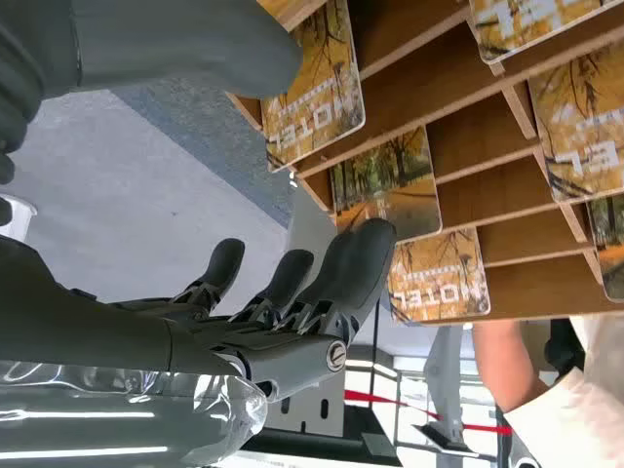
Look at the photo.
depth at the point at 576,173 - 11.1 centimetres.
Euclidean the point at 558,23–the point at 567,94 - 3.0 centimetres.
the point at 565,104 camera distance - 11.2 centimetres.
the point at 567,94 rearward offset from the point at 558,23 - 2.5 centimetres.
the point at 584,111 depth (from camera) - 10.9 centimetres.
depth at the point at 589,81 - 10.9 centimetres.
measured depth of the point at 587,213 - 13.6 centimetres.
